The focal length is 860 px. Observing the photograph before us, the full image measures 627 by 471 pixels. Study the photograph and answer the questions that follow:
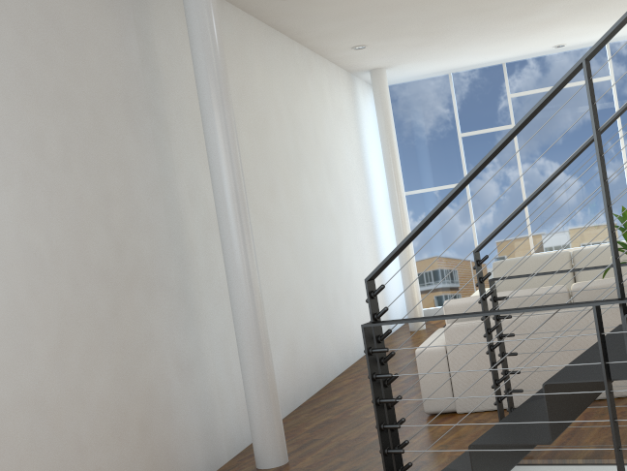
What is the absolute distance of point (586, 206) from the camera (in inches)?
327

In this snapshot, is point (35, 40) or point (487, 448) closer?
point (487, 448)

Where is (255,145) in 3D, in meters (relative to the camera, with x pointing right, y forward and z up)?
(-0.34, 5.11, 0.53)

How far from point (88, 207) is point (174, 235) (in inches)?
27.1

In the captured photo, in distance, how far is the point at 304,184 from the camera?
19.4ft

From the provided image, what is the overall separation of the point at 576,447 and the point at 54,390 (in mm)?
1971

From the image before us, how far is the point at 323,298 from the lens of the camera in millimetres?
5952

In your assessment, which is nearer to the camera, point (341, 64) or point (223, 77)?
point (223, 77)

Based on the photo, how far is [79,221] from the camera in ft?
10.5

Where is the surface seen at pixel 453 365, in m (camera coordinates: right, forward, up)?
(0.70, 4.23, -0.65)

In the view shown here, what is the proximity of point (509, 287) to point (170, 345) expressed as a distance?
372 cm

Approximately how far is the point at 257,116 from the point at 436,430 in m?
2.23

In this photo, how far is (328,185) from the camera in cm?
651

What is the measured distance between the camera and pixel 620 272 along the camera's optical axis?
2184 mm

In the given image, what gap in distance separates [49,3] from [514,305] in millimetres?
2494

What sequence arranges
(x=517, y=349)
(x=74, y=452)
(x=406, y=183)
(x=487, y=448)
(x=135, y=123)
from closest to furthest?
(x=487, y=448) < (x=74, y=452) < (x=135, y=123) < (x=517, y=349) < (x=406, y=183)

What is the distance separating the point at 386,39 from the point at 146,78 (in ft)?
10.2

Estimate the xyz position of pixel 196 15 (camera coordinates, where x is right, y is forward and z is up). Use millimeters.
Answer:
(-511, 3831, 966)

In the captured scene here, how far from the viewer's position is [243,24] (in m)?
5.21

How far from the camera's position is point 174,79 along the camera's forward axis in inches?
164

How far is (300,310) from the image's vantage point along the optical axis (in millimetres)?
5436

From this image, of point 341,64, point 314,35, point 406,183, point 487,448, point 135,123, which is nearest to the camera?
point 487,448

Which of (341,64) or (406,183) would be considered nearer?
(341,64)
